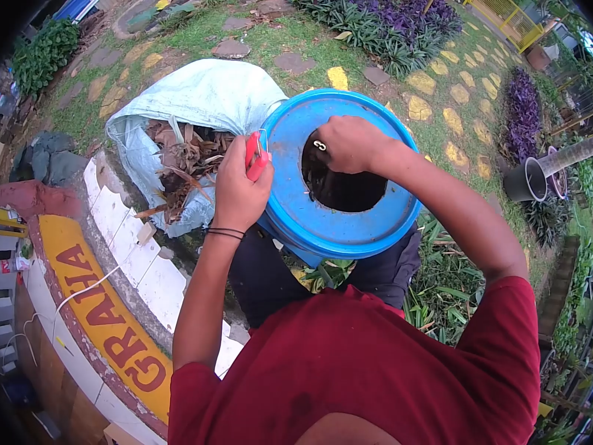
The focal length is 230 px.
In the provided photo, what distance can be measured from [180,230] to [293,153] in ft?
1.503

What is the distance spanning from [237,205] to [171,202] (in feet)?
1.360

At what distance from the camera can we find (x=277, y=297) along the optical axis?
1.854 feet

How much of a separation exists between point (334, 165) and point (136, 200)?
3.743 ft

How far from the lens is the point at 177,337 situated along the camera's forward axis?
0.303m

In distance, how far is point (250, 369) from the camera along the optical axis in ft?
0.912

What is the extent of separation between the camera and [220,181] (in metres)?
0.302

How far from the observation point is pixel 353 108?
1.273 feet

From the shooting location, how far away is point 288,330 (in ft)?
1.190

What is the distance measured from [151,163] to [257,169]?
1.563ft

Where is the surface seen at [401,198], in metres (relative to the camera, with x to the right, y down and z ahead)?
(0.186, -0.044, 0.374)

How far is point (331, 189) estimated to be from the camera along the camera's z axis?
0.653 meters

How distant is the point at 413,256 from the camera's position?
59.2 centimetres

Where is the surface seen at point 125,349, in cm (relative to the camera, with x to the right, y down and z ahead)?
(-76.0, 54.0, 66.6)

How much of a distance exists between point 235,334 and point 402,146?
3.136ft

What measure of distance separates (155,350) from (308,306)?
0.934 meters

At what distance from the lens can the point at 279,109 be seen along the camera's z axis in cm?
35.2

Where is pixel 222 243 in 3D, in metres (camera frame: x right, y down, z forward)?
(-0.101, 0.028, 0.297)
